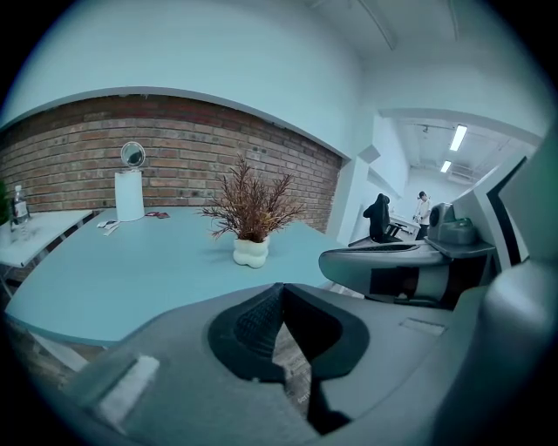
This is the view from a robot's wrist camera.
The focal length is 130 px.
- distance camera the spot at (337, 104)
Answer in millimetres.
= 971
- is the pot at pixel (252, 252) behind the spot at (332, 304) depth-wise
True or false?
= True.
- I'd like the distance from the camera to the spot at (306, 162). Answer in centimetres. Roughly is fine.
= 116
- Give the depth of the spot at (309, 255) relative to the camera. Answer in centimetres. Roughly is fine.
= 45
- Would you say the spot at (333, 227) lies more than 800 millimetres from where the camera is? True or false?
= True.
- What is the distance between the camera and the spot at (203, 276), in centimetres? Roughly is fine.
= 27
